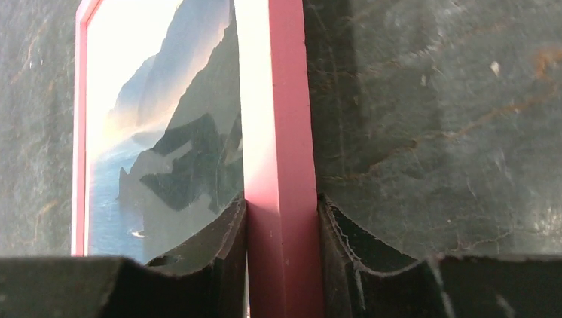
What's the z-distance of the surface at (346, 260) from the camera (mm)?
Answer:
82
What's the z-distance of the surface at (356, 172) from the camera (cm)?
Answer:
19.4
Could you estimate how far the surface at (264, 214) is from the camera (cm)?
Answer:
12.3
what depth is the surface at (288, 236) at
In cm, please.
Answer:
11.7
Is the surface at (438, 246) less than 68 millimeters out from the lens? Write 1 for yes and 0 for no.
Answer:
0
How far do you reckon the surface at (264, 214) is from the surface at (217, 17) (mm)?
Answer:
144
